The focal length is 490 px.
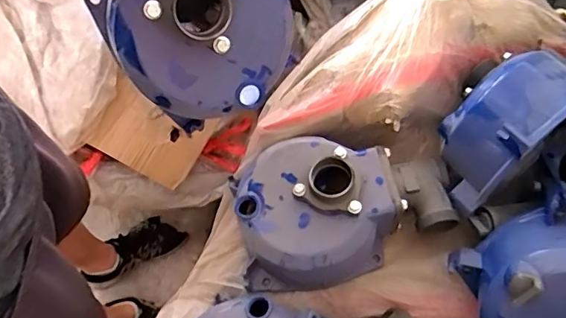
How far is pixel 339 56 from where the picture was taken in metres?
0.695

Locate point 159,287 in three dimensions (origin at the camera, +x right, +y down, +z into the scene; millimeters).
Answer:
(-333, 346, 1322)

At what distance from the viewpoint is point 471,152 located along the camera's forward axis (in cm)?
63.4

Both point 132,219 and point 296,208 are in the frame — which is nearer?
point 296,208

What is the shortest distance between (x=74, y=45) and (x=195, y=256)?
0.604m

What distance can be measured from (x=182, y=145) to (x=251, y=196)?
0.501 m

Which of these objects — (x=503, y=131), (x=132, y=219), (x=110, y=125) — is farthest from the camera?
(x=132, y=219)

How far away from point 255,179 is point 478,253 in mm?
306

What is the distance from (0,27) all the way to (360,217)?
929 mm

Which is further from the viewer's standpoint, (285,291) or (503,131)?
(285,291)

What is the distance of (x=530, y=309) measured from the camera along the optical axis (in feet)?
1.800

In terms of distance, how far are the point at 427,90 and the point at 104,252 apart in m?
0.859

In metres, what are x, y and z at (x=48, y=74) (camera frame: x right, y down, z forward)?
(-0.507, -0.184, 1.065)

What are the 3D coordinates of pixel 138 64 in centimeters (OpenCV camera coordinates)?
(-14.7, -9.6, 49.7)

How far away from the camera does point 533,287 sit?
49.9 cm

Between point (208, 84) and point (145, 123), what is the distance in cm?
61.8

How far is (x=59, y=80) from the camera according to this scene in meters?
1.062

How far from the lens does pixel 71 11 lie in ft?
3.655

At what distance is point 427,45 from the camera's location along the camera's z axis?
0.676m

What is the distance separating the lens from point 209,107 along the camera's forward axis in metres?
0.532

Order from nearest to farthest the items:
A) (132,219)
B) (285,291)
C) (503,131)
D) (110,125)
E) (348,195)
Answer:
1. (503,131)
2. (348,195)
3. (285,291)
4. (110,125)
5. (132,219)

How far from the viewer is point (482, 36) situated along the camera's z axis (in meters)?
0.703

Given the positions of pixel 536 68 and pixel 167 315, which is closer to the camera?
pixel 536 68
